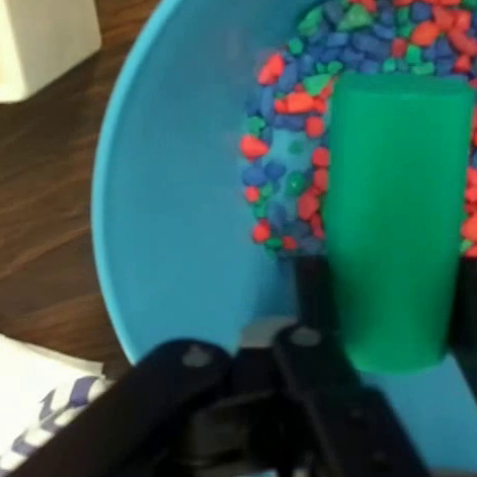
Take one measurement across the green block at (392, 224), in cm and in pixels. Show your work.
Actual size ≈ 2.8 cm
Endpoints: (323, 220), (460, 228)
Apparent size = √((460 - 323)² + (228 - 220)²) = 137 px
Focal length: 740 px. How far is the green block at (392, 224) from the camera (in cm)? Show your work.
Distance = focal length · actual size / apparent size = 740 · 2.8 / 137 = 15.1 cm
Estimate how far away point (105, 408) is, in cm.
10.6
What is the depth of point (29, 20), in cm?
17.0
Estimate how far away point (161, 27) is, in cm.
15.4
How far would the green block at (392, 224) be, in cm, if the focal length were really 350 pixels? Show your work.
Distance = focal length · actual size / apparent size = 350 · 2.8 / 137 = 7.2 cm
